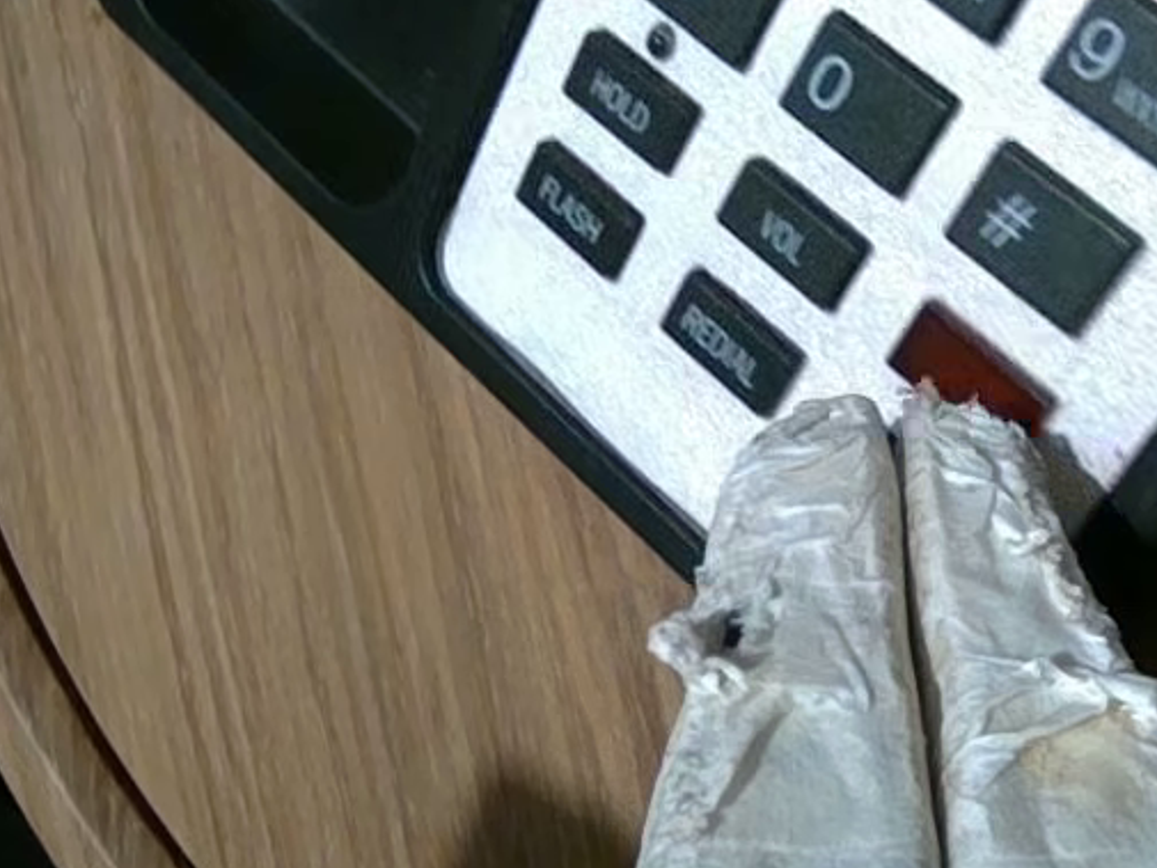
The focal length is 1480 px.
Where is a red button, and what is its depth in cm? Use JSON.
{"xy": [945, 353], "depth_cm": 13.4}
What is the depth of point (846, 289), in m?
0.138
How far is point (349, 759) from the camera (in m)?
0.223
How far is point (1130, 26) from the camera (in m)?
0.117
